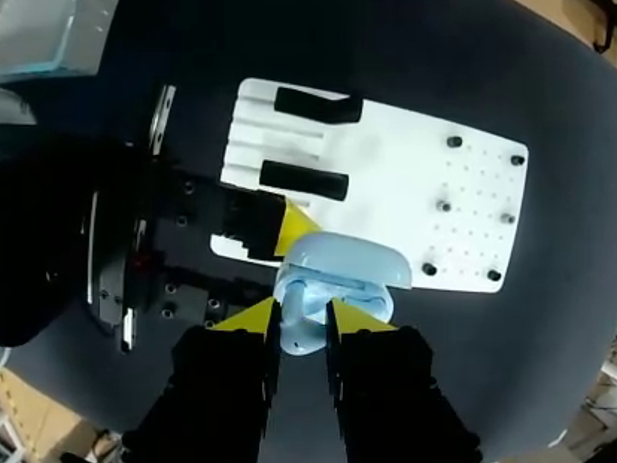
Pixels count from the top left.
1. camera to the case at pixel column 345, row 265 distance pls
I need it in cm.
approximately 11.1 cm
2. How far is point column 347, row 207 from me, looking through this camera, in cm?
approximately 27.1 cm
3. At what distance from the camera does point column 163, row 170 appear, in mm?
approximately 115 mm
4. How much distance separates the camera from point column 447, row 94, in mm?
approximately 261 mm
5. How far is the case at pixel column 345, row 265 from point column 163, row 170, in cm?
approximately 7.9 cm
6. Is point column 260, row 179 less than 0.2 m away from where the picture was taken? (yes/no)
no
